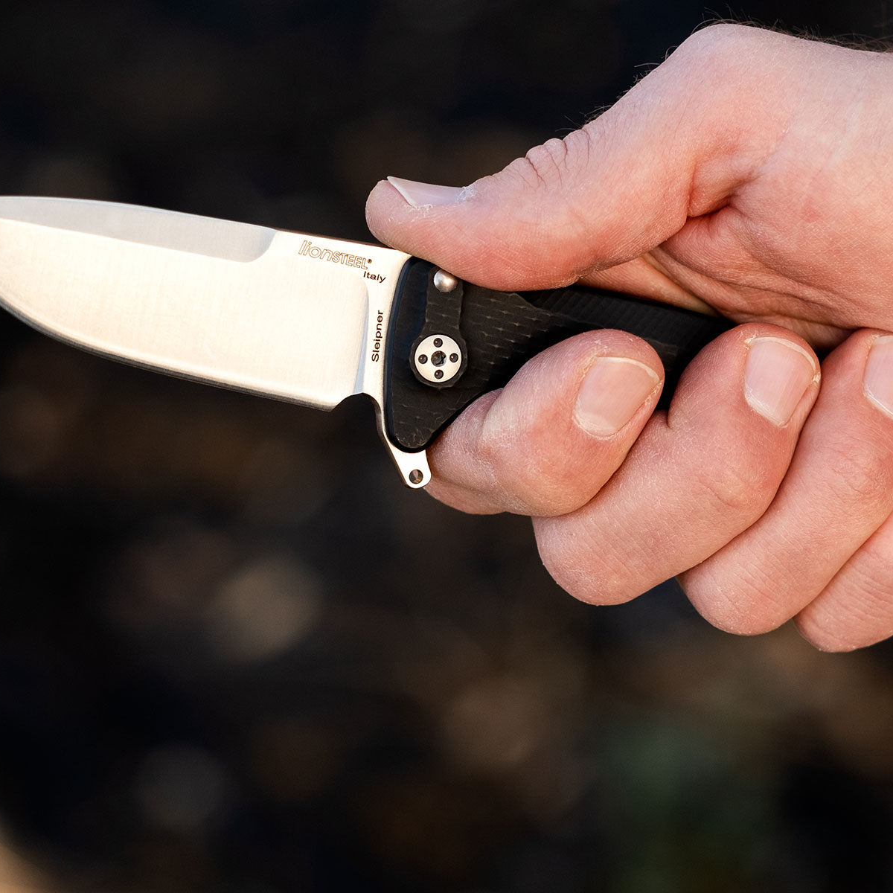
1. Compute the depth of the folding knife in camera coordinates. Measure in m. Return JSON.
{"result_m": 0.154}
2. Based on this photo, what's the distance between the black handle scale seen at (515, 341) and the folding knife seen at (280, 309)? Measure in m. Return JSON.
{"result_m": 0.037}
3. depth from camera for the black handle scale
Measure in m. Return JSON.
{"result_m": 0.158}
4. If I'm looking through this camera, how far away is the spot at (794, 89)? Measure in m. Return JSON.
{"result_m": 0.148}
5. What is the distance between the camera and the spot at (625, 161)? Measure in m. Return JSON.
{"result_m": 0.148}
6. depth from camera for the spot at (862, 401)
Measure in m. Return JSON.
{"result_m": 0.161}
